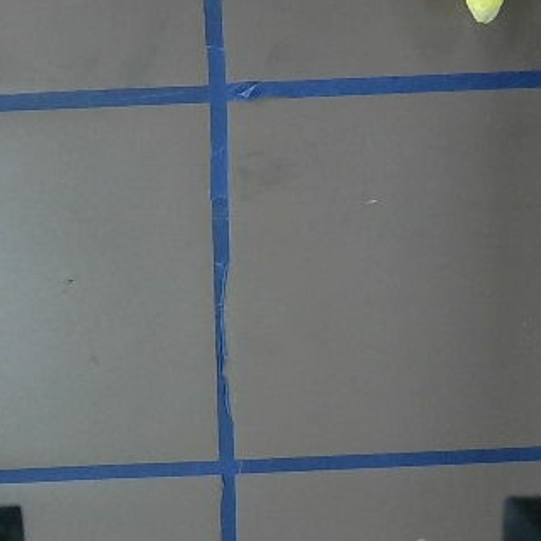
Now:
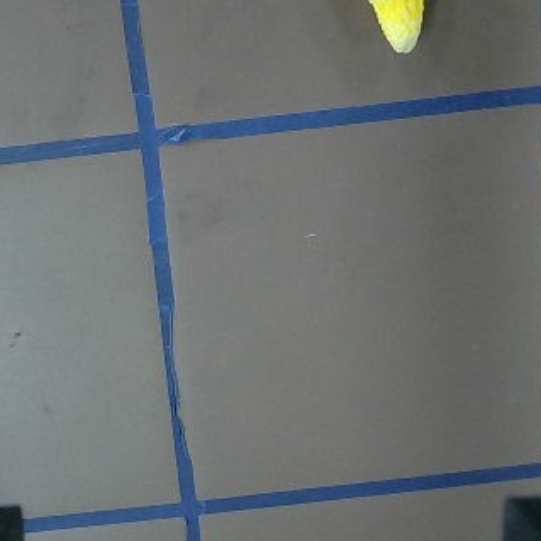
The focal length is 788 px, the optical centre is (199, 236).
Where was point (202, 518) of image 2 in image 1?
[238, 477]
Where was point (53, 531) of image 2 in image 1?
[91, 481]
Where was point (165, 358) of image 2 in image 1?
[215, 315]
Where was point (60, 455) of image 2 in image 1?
[102, 405]
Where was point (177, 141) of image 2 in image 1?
[246, 97]
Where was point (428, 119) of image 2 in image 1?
[498, 92]
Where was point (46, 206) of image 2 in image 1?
[109, 153]
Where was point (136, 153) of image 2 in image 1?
[204, 106]
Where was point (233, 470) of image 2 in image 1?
[273, 432]
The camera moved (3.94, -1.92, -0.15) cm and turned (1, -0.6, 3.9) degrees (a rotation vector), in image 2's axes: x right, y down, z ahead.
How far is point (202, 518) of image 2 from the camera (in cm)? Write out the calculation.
Match in image 1: (238, 477)
Lens distortion: small
With the camera's turn undone = (238, 477) rotated by (-1, 0.6, -3.9) degrees = (263, 489)
Shift in x = 263 − 202 = 61 px
Pixels from centre = 263 − 199 = 64 px
Depth = (focal length × move right − pixels from centre × move ahead) ÷ shift = (788 × 3.94 − 64 × (-0.15)) ÷ 61 = (3104.72 − (-9.6)) ÷ 61 = 3114.32 ÷ 61 = 51.1 cm
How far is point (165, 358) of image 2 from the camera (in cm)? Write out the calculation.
Match in image 1: (215, 315)
Lens distortion: small
With the camera's turn undone = (215, 315) rotated by (-1, 0.6, -3.9) degrees = (229, 327)
Shift in x = 229 − 165 = 64 px
Pixels from centre = 229 − 199 = 30 px
Depth = (focal length × move right − pixels from centre × move ahead) ÷ shift = (788 × 3.94 − 30 × (-0.15)) ÷ 64 = (3104.72 − (-4.5)) ÷ 64 = 3109.22 ÷ 64 = 48.6 cm
